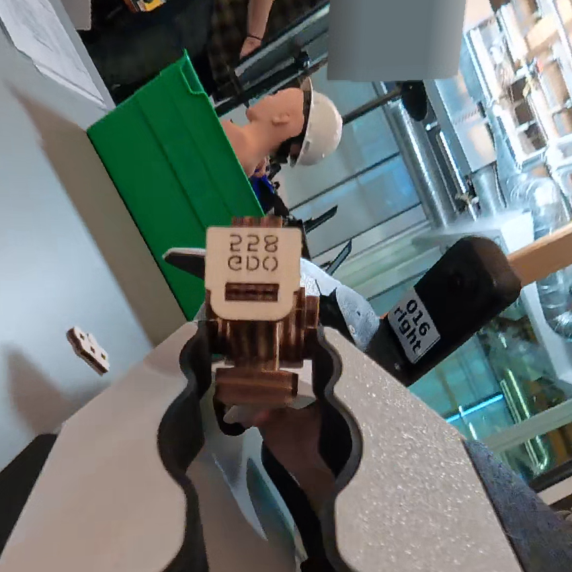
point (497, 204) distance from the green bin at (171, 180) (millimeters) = 5237
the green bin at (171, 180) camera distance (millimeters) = 469
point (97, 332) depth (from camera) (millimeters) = 273
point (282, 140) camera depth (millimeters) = 1844
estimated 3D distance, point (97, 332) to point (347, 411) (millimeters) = 205
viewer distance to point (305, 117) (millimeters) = 1817
